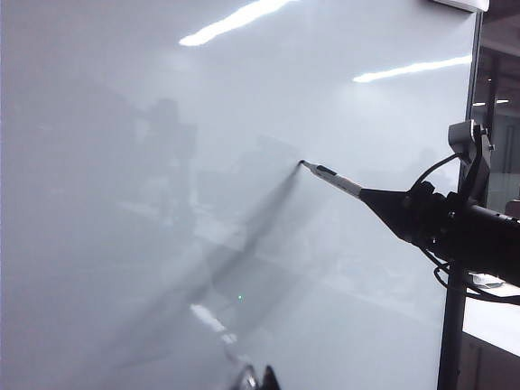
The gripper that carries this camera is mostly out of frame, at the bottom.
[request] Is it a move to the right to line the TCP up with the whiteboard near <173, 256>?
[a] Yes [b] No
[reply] [b]
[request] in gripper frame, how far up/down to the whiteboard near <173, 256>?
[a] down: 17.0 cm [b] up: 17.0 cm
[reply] [a]
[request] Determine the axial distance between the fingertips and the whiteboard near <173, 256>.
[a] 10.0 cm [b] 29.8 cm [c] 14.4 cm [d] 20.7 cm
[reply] [b]
